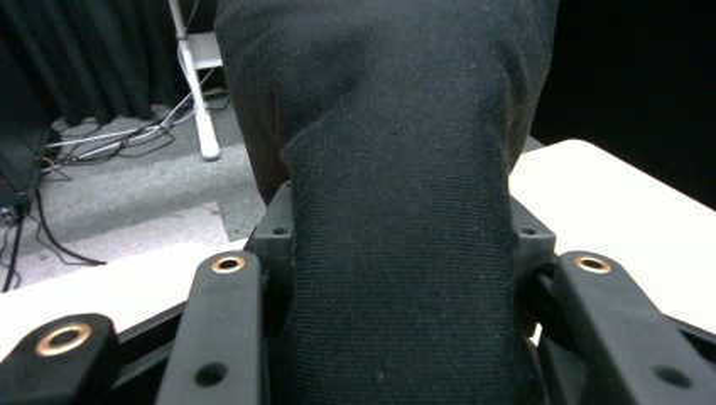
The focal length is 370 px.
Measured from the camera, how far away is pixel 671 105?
0.888 metres

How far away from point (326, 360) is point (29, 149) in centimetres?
185.1

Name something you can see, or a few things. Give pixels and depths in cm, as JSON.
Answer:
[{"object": "cloth", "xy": [397, 169], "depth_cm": 7.3}]

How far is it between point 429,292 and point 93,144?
6.690ft

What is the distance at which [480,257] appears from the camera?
0.069 meters

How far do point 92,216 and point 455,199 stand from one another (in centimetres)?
158.3

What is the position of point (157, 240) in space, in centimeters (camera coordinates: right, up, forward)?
(-67.6, -12.7, 123.0)

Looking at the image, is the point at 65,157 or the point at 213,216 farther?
the point at 65,157

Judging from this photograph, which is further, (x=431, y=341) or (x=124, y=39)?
(x=124, y=39)

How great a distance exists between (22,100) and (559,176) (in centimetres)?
195.3

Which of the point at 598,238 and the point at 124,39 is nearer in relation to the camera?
the point at 598,238

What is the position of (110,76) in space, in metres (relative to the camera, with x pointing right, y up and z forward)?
(-1.183, 0.603, 1.736)

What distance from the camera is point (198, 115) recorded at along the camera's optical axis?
1.748 meters

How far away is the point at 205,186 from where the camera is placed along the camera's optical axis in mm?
1444

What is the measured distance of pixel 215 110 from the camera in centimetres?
193.2

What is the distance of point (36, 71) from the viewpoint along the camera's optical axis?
162.1 centimetres

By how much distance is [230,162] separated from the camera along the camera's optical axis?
1.572 meters

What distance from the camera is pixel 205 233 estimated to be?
1.252 metres
